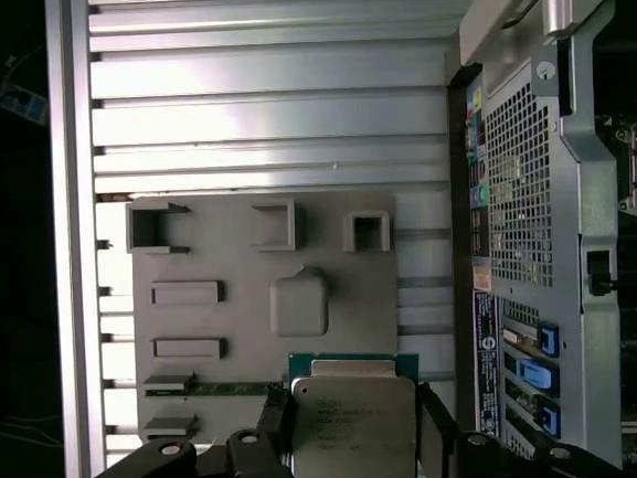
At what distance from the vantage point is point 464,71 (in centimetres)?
31.4

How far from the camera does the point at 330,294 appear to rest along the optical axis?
1.177 feet

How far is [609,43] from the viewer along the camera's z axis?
0.327 m

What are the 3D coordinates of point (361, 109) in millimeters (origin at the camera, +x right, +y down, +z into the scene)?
(36, -106, 364)

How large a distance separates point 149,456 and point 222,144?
0.302 metres

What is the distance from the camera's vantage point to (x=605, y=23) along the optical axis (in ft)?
0.679

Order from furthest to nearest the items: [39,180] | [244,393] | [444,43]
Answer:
[39,180] > [444,43] > [244,393]

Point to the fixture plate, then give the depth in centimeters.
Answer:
[227,344], 36.0 centimeters

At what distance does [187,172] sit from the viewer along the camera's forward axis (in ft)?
1.217

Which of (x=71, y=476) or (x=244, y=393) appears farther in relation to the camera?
(x=71, y=476)

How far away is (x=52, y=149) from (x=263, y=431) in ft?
1.166

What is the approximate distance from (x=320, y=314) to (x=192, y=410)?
205 mm

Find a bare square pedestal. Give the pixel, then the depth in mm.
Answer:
(299, 306), 219 mm

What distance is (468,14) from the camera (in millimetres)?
286

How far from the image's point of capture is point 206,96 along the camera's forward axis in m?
0.371

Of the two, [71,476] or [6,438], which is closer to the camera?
[71,476]

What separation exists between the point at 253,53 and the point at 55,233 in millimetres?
226

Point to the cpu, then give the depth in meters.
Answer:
[354,422], 0.149 meters

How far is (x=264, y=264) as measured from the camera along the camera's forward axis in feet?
1.180

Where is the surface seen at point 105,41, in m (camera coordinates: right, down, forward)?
(-0.180, -0.167, 0.375)
